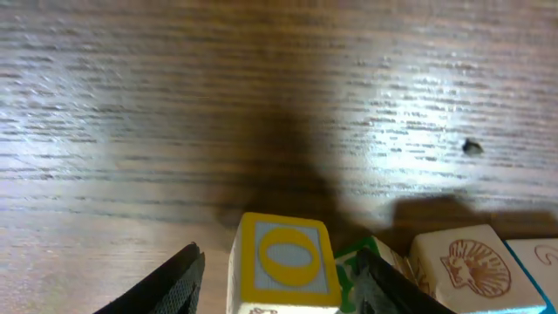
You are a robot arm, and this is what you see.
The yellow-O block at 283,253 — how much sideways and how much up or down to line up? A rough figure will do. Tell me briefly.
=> Move 0cm right and 1cm up.
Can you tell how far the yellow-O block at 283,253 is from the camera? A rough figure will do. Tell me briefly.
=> Approximately 8cm.
